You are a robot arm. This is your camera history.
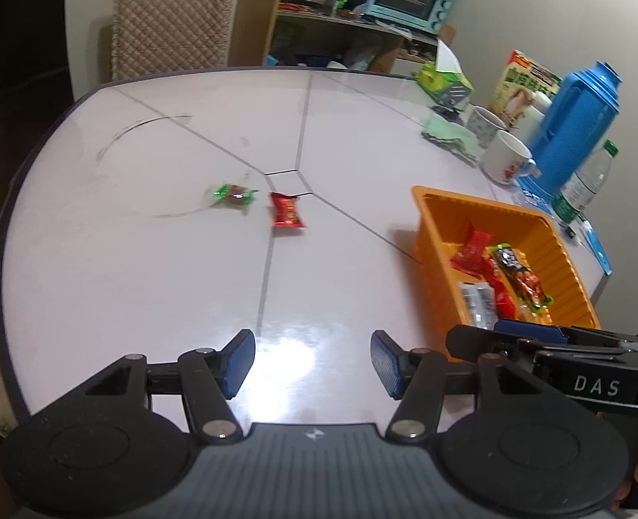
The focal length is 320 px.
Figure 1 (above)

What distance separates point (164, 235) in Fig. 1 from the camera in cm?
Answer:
30 cm.
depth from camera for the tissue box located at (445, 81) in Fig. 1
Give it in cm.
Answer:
68 cm.
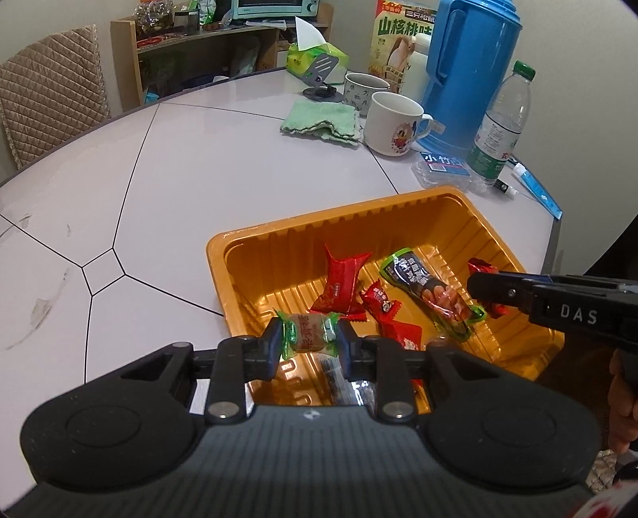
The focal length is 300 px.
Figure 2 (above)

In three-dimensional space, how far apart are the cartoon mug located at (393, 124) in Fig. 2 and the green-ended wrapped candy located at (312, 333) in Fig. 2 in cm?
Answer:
36 cm.
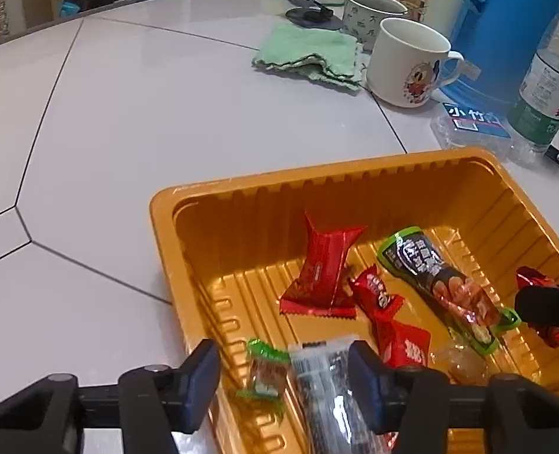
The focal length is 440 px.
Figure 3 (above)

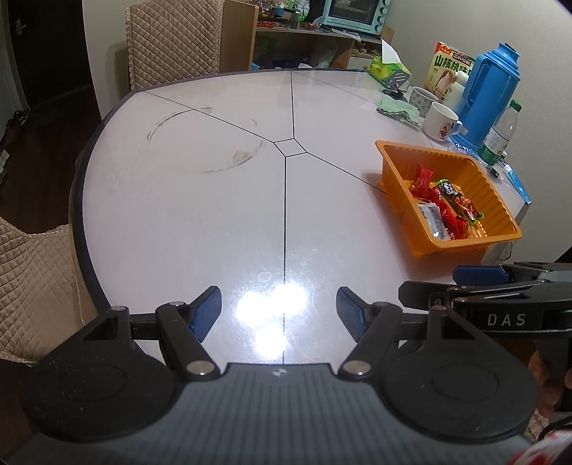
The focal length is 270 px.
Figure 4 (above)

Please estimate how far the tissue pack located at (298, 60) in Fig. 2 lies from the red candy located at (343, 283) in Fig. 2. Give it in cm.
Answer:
59 cm.
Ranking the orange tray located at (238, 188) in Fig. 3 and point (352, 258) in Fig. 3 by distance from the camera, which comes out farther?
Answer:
Point (352, 258) in Fig. 3.
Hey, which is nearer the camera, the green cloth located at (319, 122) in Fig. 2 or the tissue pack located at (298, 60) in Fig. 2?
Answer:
The green cloth.
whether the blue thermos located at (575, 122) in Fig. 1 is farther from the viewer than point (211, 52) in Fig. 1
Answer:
Nope.
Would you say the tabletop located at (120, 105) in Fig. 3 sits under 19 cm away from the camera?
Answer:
Nope.
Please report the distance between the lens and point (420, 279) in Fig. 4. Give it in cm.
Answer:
34 cm.
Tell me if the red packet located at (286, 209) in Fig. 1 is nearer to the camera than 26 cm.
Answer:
Nope.
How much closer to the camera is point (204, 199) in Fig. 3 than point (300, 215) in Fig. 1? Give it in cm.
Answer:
11 cm.
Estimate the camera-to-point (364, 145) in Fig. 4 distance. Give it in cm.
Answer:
51 cm.
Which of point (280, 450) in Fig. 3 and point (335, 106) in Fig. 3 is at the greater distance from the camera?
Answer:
Point (335, 106) in Fig. 3.
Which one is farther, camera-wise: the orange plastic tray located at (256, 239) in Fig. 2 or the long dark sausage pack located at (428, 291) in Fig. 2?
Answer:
The long dark sausage pack.
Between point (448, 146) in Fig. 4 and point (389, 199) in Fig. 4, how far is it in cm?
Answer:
36 cm.
